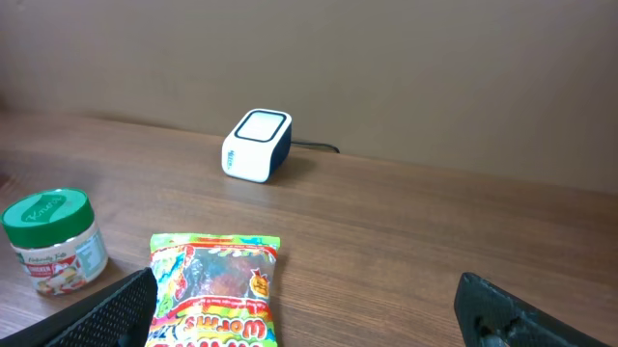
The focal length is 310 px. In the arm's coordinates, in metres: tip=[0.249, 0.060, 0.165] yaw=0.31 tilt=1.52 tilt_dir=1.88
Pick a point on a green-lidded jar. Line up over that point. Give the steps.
Green-lidded jar: pixel (52, 230)
Going straight down, the gripper lands: below the picture
Error right in the picture ≈ -0.218 m
Error up in the picture ≈ 0.148 m
Picture right, in the arm's axes = (cos(yaw), sin(yaw)) = (cos(0.31), sin(0.31)) = (0.952, 0.305)
Picture up, in the arm's axes = (-sin(yaw), cos(yaw)) = (-0.305, 0.952)
Move = error right × picture right + error up × picture up = -0.218 × (0.952, 0.305) + 0.148 × (-0.305, 0.952) = (-0.253, 0.074) m
Target = tip + move = (0.249, 0.060) + (-0.253, 0.074) = (-0.004, 0.134) m
Length of the move = √((-0.253)² + 0.074²) = 0.264 m
Already lined up (within 0.02 m)? 0.264 ≥ 0.02, so no
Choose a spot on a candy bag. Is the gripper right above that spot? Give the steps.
Candy bag: pixel (213, 269)
Going straight down, the gripper lands: below the picture
Error right in the picture ≈ -0.080 m
Error up in the picture ≈ 0.149 m
Picture right, in the arm's axes = (cos(yaw), sin(yaw)) = (cos(0.31), sin(0.31)) = (0.952, 0.305)
Picture up, in the arm's axes = (-sin(yaw), cos(yaw)) = (-0.305, 0.952)
Move = error right × picture right + error up × picture up = -0.080 × (0.952, 0.305) + 0.149 × (-0.305, 0.952) = (-0.122, 0.117) m
Target = tip + move = (0.249, 0.060) + (-0.122, 0.117) = (0.127, 0.177) m
Length of the move = √((-0.122)² + 0.117²) = 0.169 m
Lined up (within 0.02 m)? 0.169 ≥ 0.02, so no
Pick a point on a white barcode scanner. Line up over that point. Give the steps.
White barcode scanner: pixel (256, 144)
Going straight down, the gripper lands: below the picture
Error right in the picture ≈ -0.078 m
Error up in the picture ≈ 0.397 m
Picture right, in the arm's axes = (cos(yaw), sin(yaw)) = (cos(0.31), sin(0.31)) = (0.952, 0.305)
Picture up, in the arm's axes = (-sin(yaw), cos(yaw)) = (-0.305, 0.952)
Move = error right × picture right + error up × picture up = -0.078 × (0.952, 0.305) + 0.397 × (-0.305, 0.952) = (-0.195, 0.354) m
Target = tip + move = (0.249, 0.060) + (-0.195, 0.354) = (0.054, 0.414) m
Length of the move = √((-0.195)² + 0.354²) = 0.404 m
Already lined up (within 0.02 m)? 0.404 ≥ 0.02, so no
